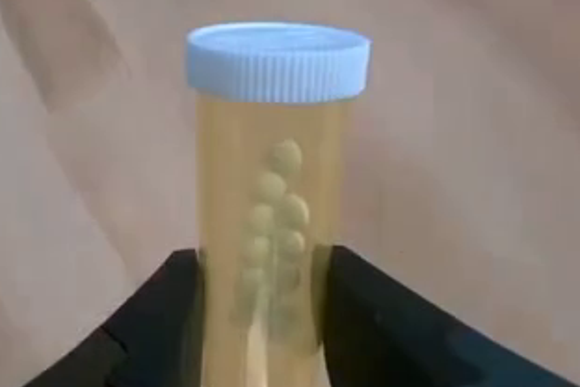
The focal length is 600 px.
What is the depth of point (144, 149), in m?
0.17
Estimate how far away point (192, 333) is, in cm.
8.2
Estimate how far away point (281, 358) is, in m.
0.09
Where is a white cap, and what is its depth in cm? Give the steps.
Position in the image: (277, 56)
Opposite edges: (186, 63), (369, 63)
Apparent span = 369 - 186 = 183 px
Real span ≈ 2.6 cm
Distance = focal length × real span / apparent span = 600 × 2.6 / 183 = 8.5 cm
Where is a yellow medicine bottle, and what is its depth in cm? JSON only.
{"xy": [274, 214], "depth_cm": 8.9}
